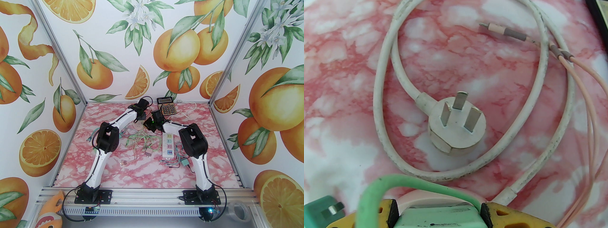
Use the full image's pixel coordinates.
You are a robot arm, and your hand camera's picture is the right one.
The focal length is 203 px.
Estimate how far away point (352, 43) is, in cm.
15.9
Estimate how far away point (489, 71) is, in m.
0.15
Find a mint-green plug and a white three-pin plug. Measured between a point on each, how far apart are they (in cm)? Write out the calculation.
Mint-green plug: pixel (437, 227), depth ≈ 6.0 cm
White three-pin plug: pixel (458, 126), depth ≈ 12.1 cm
Gap in the image plane ≈ 3.3 cm
Depth gap = 12.1 - 6.0 = 6.1 cm
Total distance = √(gap in the image plane² + depth gap²) = √(3.3² + 6.1²) = 6.9 cm
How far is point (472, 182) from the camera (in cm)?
13.9
